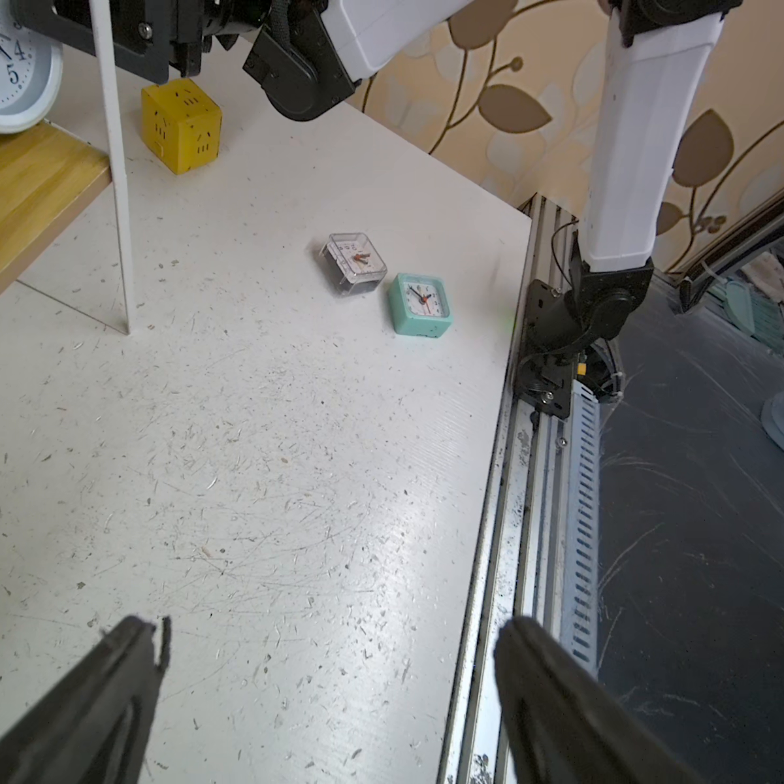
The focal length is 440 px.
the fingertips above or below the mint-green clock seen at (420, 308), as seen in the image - below
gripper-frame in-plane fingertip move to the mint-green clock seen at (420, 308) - 10.0 cm right, 5.1 cm down
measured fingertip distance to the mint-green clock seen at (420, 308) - 41.5 cm
